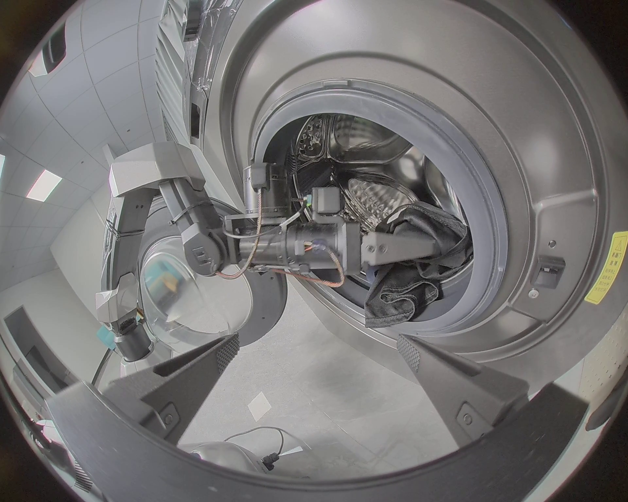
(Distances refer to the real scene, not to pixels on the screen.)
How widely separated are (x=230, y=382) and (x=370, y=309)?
2.585 feet

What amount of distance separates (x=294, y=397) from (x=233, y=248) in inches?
23.15

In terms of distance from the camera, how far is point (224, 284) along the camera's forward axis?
362 mm

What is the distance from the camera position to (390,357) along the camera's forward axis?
1.106 ft

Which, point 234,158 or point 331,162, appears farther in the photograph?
point 331,162

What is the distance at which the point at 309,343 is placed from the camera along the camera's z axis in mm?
645

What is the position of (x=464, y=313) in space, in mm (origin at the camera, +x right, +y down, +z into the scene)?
(138, 58, 120)

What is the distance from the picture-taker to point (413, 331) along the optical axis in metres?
0.202

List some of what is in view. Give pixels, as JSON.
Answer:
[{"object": "thin cable", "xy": [282, 441]}]

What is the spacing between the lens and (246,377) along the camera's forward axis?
0.613m

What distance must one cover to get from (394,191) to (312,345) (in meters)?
0.622

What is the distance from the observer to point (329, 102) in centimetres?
8.9

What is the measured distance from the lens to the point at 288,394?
0.490 m

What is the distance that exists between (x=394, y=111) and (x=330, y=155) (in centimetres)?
45.7

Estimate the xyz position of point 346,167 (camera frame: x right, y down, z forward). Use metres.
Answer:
(0.092, -0.244, 0.463)

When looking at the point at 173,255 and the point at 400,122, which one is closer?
the point at 400,122

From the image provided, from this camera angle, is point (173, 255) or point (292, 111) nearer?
point (292, 111)

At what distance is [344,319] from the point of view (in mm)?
369
